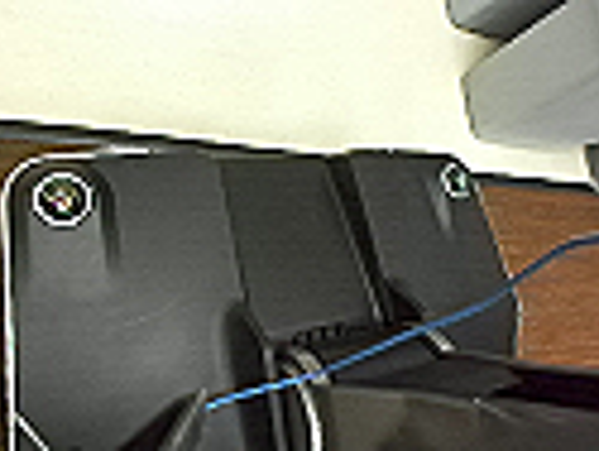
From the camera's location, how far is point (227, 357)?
44.0 centimetres

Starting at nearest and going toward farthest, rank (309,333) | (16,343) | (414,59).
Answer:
(16,343) < (309,333) < (414,59)

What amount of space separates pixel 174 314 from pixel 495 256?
0.49 metres

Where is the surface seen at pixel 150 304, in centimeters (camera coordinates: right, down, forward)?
(-15.2, 8.1, 43.4)

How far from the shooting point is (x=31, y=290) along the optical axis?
0.39 meters

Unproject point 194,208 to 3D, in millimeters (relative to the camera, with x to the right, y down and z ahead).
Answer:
(-120, -19, 484)

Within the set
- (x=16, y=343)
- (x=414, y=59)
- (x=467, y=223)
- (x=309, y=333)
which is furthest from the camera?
(x=414, y=59)

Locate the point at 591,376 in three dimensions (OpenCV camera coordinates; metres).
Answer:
(0.181, 0.094, 0.284)

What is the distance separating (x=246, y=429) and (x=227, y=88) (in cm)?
64.1

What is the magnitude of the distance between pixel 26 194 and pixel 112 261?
104 millimetres

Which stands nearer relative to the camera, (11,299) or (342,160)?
(11,299)

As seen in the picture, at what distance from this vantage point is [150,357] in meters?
0.42

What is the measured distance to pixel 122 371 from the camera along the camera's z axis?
0.41 meters

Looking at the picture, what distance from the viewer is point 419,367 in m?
0.41

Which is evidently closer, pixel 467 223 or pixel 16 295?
pixel 16 295

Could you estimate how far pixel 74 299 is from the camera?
40.7 cm

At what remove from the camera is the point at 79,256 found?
41.8 centimetres

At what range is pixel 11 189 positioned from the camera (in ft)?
1.32

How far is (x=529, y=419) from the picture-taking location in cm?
22.7

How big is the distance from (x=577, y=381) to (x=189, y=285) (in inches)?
13.33

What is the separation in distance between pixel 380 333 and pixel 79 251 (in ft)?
1.07

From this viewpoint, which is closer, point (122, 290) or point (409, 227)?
point (122, 290)

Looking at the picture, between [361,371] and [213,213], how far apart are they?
23.2cm
